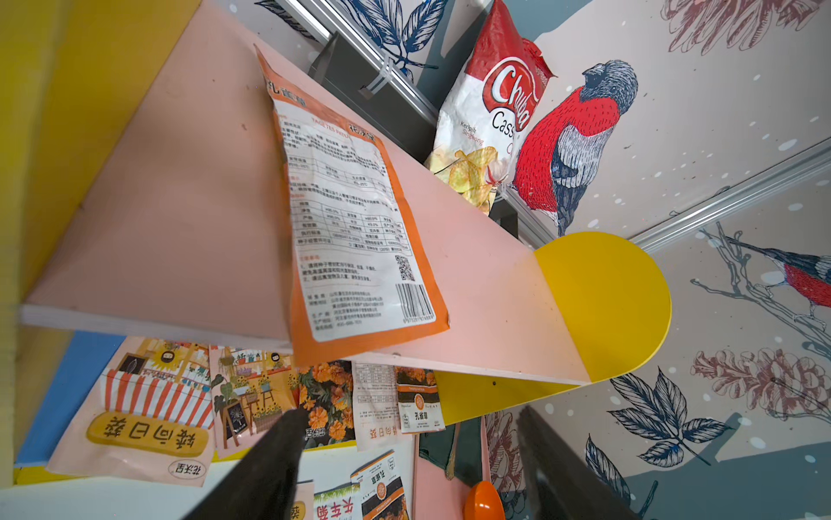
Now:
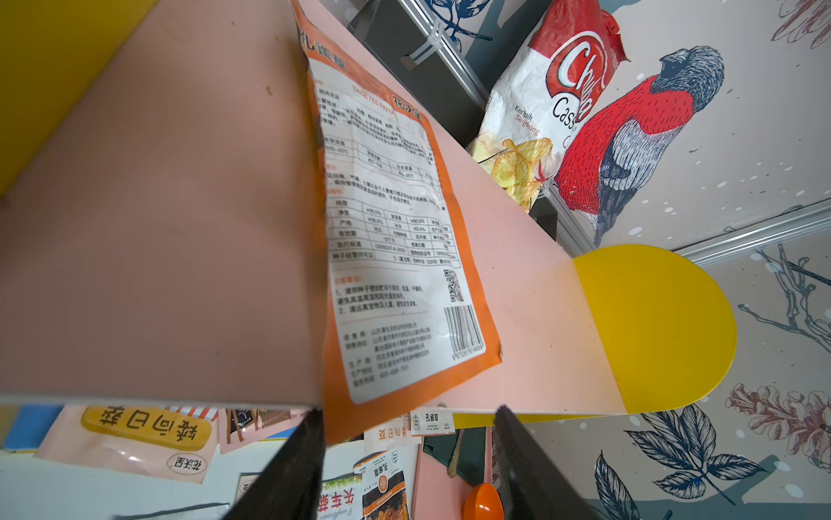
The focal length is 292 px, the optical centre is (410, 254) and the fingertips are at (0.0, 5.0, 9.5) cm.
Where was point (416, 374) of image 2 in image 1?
[369, 327]
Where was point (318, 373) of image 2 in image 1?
[287, 320]
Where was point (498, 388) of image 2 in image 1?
[449, 346]
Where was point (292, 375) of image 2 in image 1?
[267, 321]
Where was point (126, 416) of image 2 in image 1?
[128, 428]
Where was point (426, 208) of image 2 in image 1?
[379, 209]
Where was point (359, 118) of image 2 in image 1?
[318, 142]
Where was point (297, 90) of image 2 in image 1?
[266, 124]
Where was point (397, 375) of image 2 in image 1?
[352, 326]
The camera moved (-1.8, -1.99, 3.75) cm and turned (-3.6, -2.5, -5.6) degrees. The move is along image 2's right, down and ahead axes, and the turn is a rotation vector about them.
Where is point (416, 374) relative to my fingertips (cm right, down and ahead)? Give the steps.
Match in image 1: (369, 327)
Lens distortion: small
Without the rotation = (369, 327) rotated by (3.6, 2.5, 5.6) degrees = (376, 304)
Disparity in y = 304 − 374 = -70 px
Pixels from centre = 304 − 254 = 50 px
Depth = (focal length × move down − pixels from centre × move ahead) ÷ disparity = (292 × (-1.99) − 50 × 3.75) ÷ (-70) = (-581.08 − 187.5) ÷ (-70) = -768.58 ÷ (-70) = 11.0 cm
Right of the camera ≈ 0.2 cm
Down from the camera ≈ 4.2 cm
From the fingertips = (right, down, depth) − fingertips = (0.2, 4.2, 11.0) − (0.0, 5.0, 9.5) = (0.2, -0.8, 1.5) cm
If I closed now, would that point be between the fingertips? no
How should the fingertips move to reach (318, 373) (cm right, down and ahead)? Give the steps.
Match in image 1: (287, 320)
Lens distortion: small
Without the rotation = (287, 320) rotated by (3.6, 2.5, 5.6) degrees = (298, 289)
Disparity in y = 289 − 373 = -84 px
Pixels from centre = 289 − 254 = 35 px
Depth = (focal length × move down − pixels from centre × move ahead) ÷ disparity = (292 × (-1.99) − 35 × 3.75) ÷ (-84) = (-581.08 − 131.25) ÷ (-84) = -712.33 ÷ (-84) = 8.5 cm
Right of the camera ≈ -2.7 cm
Down from the camera ≈ 3.2 cm
From the fingertips = (right, down, depth) − fingertips = (-2.7, 3.2, 8.5) − (0.0, 5.0, 9.5) = (-2.7, -1.8, -1.0) cm
If I closed now, would that point be between the fingertips? no
